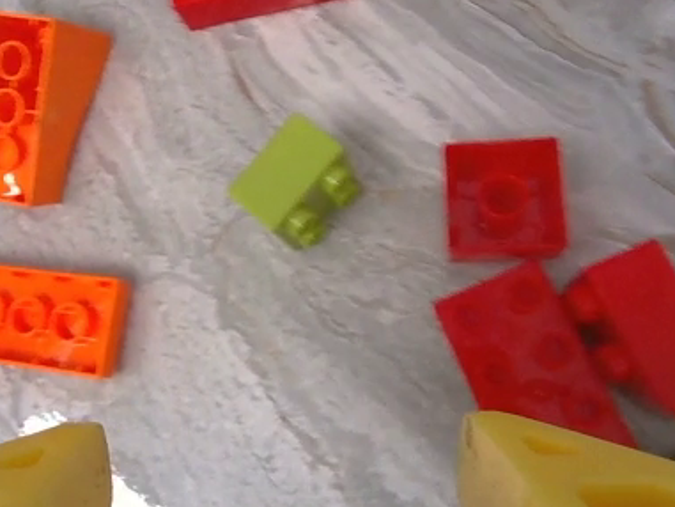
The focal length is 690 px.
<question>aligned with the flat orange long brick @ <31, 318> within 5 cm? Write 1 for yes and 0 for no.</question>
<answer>0</answer>
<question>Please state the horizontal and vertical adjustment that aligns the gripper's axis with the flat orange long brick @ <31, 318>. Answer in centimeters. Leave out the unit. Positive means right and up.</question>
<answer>(-8.2, -6.5)</answer>
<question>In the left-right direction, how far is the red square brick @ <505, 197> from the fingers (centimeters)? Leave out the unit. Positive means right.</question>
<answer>+6.3</answer>
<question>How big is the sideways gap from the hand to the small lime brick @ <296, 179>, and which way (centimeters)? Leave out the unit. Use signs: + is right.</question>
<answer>+0.5</answer>
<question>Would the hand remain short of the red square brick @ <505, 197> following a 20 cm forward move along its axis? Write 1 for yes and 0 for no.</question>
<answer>0</answer>
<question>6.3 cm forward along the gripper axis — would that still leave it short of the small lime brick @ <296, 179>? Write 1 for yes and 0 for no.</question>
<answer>1</answer>
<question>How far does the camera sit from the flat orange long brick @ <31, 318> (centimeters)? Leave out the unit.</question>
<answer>23.0</answer>
